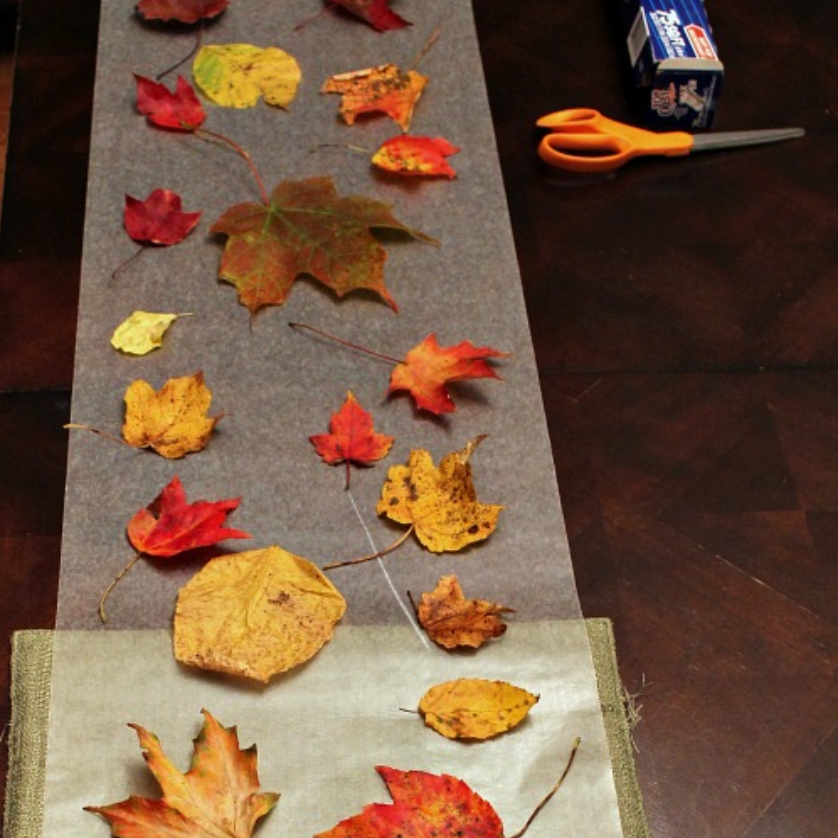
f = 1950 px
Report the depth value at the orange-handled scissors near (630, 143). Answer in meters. 1.42
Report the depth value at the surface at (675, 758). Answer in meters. 1.15
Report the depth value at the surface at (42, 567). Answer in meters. 1.21
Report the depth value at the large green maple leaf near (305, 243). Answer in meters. 1.34
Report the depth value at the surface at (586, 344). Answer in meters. 1.33
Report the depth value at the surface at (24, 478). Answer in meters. 1.25
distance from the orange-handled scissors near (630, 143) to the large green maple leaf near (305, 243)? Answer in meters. 0.26
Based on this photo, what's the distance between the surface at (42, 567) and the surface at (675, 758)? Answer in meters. 0.40
